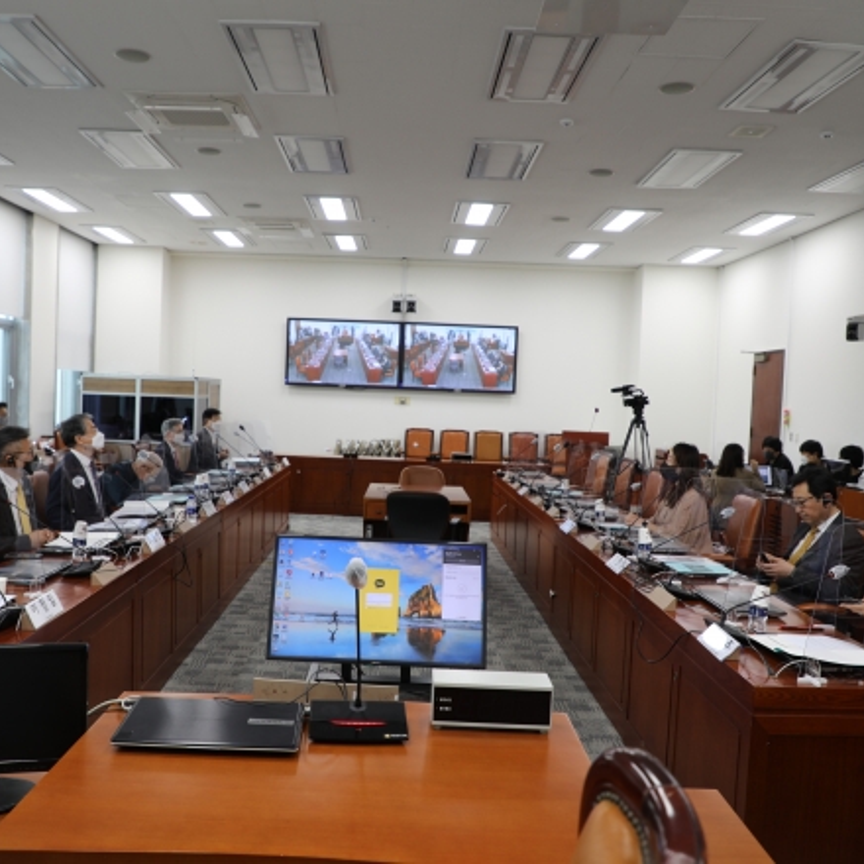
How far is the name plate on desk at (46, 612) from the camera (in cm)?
259.6
